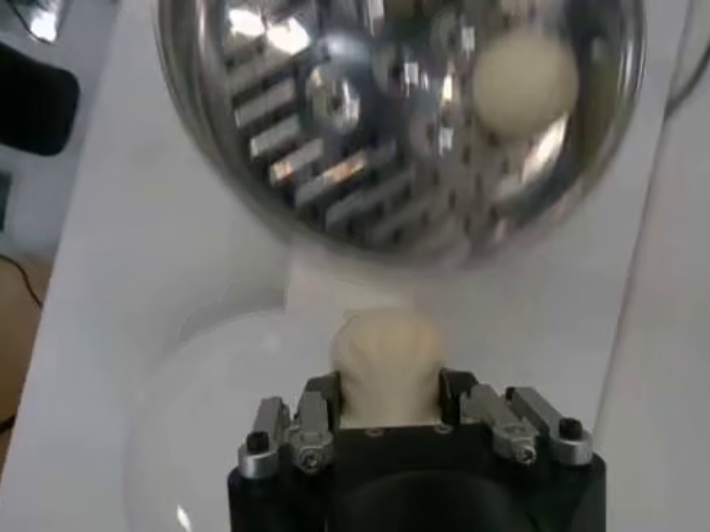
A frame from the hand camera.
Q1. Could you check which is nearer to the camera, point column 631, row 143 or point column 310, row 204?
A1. point column 310, row 204

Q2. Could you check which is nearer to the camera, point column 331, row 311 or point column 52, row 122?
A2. point column 331, row 311

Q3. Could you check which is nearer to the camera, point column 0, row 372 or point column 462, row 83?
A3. point column 462, row 83

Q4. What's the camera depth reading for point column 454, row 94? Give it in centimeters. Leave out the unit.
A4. 35.5

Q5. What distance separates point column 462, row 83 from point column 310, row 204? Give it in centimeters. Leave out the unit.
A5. 14.5

